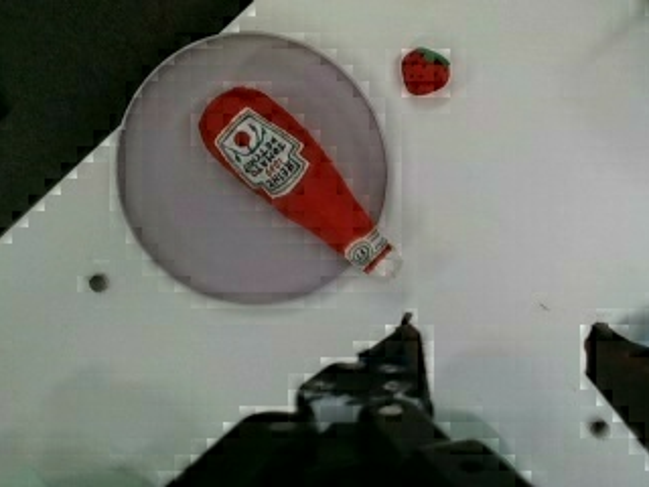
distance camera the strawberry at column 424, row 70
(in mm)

565 mm

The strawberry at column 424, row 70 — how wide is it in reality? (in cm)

4.2 cm

